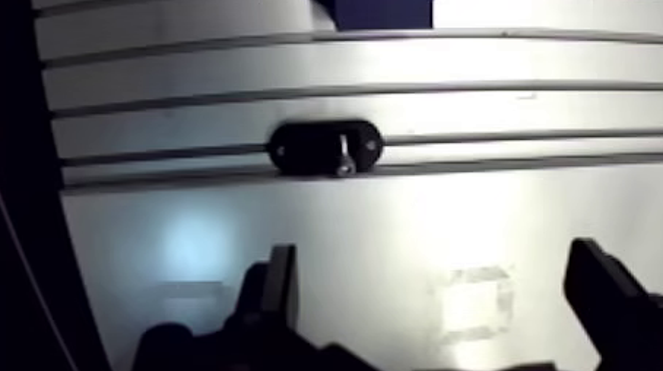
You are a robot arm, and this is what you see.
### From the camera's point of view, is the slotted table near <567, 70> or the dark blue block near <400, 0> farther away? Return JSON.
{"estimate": "slotted table"}

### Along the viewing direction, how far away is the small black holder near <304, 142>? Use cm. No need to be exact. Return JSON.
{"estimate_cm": 51}

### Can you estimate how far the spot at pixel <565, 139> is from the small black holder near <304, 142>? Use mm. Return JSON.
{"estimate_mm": 260}

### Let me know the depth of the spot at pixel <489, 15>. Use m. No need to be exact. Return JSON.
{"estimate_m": 0.48}

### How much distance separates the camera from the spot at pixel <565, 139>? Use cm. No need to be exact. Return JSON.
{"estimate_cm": 53}

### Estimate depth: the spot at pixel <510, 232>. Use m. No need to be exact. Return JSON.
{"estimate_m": 0.55}

